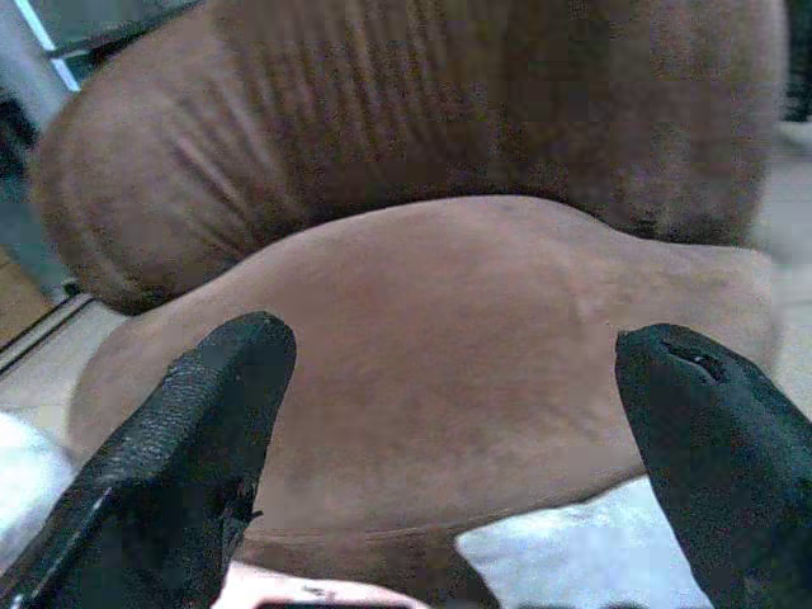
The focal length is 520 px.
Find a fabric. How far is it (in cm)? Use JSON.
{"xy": [258, 121], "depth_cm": 74.6}
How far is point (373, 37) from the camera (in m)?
0.700
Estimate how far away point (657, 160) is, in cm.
48.1
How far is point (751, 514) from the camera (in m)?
0.065
